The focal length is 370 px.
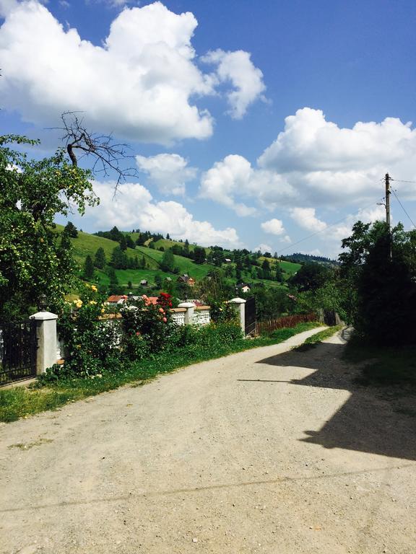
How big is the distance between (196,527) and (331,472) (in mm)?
1771

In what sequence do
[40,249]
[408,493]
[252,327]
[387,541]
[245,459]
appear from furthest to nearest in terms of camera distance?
[252,327] > [40,249] > [245,459] > [408,493] > [387,541]

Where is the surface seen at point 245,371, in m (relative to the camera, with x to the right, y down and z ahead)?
(1.02, 2.55, 10.05)

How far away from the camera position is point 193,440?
210 inches

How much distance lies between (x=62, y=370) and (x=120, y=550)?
21.4 feet

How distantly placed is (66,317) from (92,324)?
0.67 meters

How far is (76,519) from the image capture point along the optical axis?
3.43m

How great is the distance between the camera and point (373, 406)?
681cm

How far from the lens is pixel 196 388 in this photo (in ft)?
27.6

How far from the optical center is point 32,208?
11.7 meters

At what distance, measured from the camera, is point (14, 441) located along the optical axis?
213 inches

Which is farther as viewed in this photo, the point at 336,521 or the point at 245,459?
the point at 245,459

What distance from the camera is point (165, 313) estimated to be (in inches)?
465

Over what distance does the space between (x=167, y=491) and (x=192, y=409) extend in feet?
9.66

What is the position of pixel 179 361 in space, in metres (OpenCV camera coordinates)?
(-0.84, 2.48, 10.98)

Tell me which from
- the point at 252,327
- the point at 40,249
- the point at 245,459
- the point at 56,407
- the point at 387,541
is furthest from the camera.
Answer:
the point at 252,327

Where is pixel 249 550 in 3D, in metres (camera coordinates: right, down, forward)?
(0.33, 2.18, 2.99)

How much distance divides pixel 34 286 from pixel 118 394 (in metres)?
4.81

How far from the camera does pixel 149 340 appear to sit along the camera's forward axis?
11.2 metres

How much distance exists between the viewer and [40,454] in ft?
16.3

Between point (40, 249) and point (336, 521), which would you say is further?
point (40, 249)

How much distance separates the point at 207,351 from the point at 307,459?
8044 millimetres

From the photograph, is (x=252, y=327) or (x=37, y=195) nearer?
(x=37, y=195)
